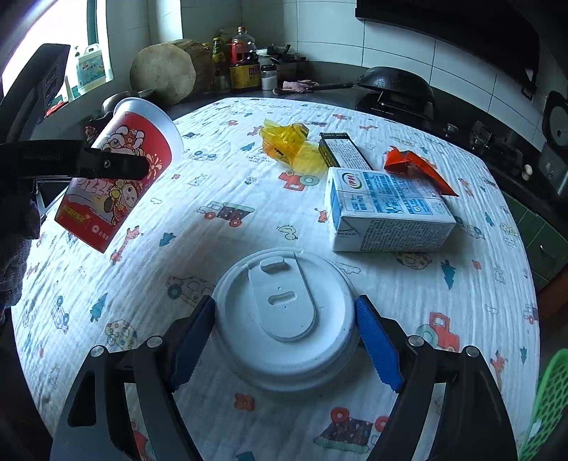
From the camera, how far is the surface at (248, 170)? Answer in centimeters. 25.7 cm
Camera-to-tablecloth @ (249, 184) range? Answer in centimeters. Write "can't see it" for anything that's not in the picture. 23.5 cm
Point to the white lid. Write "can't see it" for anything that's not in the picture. (284, 316)
